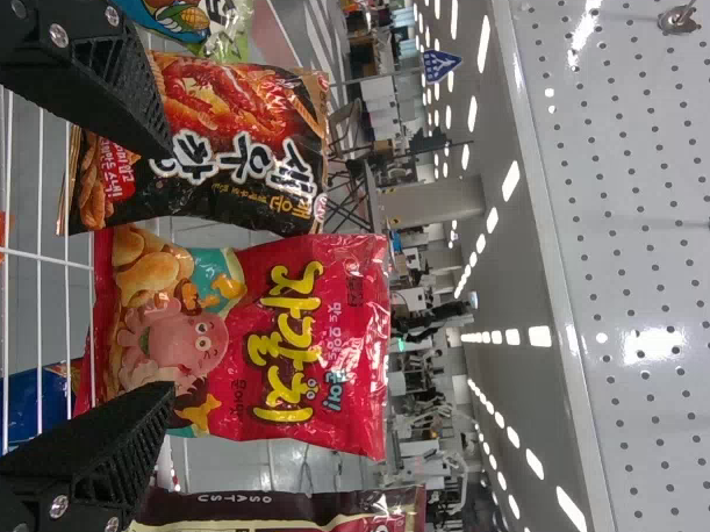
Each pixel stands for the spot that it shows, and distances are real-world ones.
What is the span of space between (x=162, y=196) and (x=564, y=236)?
31.0 centimetres

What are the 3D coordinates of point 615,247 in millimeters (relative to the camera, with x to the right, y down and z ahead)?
(203, -14, 355)

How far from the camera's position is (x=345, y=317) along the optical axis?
13.68 inches

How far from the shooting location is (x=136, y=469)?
0.445ft

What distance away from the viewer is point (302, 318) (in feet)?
1.097

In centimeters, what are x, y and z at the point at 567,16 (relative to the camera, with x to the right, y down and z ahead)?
(18.0, -21.2, 38.5)

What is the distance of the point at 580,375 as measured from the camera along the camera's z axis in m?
0.346

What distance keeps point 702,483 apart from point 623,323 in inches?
4.83

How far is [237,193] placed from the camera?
0.358m

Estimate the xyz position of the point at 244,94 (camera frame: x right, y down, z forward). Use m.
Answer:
(-0.084, -0.131, 0.347)

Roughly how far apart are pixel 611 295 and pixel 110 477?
1.147ft

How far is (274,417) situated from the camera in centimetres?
32.7

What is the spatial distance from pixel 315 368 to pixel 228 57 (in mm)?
294

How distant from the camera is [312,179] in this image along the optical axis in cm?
37.5

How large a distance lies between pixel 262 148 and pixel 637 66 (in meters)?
0.311

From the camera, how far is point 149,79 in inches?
5.18

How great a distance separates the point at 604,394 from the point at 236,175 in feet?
1.068

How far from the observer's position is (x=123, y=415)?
0.475 feet
